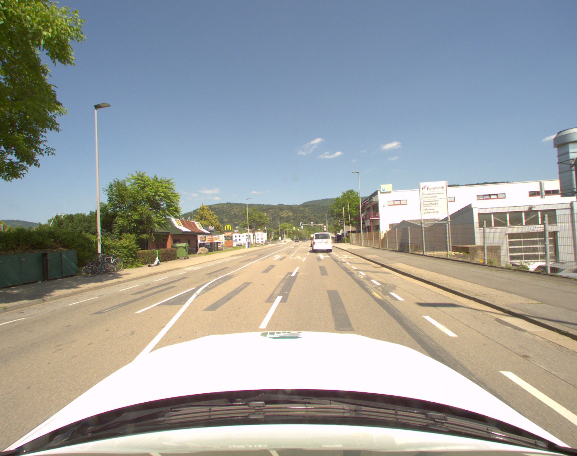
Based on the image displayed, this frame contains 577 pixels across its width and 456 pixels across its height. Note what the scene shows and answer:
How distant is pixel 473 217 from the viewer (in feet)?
60.5

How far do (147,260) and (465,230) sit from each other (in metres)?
23.3

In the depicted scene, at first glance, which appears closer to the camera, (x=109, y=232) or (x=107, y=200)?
(x=107, y=200)

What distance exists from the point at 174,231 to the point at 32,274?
979 inches

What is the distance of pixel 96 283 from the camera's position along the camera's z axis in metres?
10.2

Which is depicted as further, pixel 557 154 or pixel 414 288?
pixel 557 154

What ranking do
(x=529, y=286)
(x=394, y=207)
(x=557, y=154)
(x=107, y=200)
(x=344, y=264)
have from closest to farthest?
(x=529, y=286)
(x=344, y=264)
(x=107, y=200)
(x=557, y=154)
(x=394, y=207)

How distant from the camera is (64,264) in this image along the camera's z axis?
11260 millimetres

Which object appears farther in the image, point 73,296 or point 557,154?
point 557,154

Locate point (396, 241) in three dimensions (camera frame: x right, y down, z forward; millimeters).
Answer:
(8256, 1046, 19648)

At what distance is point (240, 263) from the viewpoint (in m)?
16.3

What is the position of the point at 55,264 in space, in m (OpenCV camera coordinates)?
(-10.61, 1.63, 10.90)

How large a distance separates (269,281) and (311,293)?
2300 millimetres

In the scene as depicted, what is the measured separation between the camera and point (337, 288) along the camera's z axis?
291 inches

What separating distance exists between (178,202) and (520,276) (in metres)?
22.0

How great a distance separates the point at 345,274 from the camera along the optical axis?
392 inches

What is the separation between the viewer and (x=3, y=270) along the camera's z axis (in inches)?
351

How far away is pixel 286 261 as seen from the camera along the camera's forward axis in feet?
52.4

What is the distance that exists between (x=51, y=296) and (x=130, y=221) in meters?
9.52

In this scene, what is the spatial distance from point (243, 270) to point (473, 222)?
16.7 m

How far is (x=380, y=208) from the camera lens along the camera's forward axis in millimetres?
44866

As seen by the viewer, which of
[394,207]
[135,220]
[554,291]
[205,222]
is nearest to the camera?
[554,291]

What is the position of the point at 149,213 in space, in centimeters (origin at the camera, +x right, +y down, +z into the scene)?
(-1019, -104, 1795)
